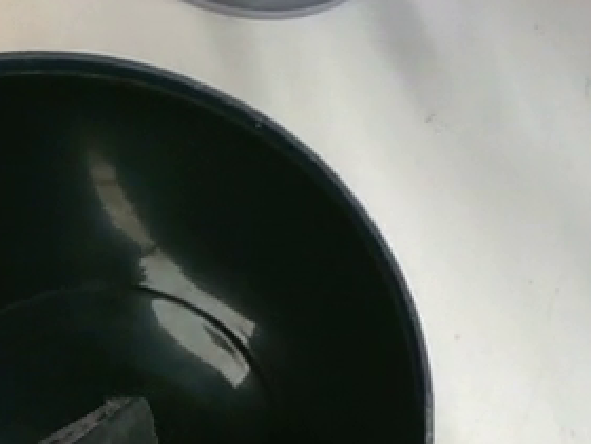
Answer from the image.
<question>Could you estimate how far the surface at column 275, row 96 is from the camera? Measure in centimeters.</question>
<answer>57.6 cm.</answer>
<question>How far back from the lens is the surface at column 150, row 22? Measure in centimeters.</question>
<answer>The surface at column 150, row 22 sits about 57.7 cm away.</answer>
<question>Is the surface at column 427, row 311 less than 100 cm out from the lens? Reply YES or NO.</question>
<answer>YES.</answer>
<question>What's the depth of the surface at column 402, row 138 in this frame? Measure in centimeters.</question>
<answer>I'd say 58.3 cm.</answer>
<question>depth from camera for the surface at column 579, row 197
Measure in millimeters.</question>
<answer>That's 595 mm.</answer>
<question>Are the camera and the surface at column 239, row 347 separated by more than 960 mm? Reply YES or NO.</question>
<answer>NO.</answer>
